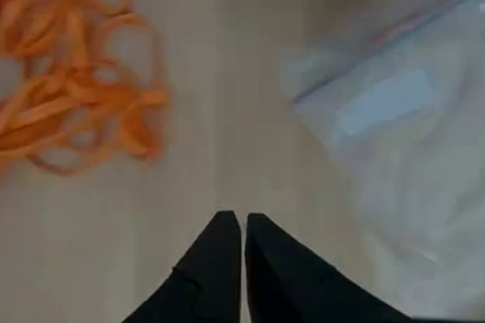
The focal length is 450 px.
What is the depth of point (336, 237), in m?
0.242
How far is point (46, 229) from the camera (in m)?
0.239
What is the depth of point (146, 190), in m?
0.237
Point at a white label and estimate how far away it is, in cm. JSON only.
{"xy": [402, 94], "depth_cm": 23.4}
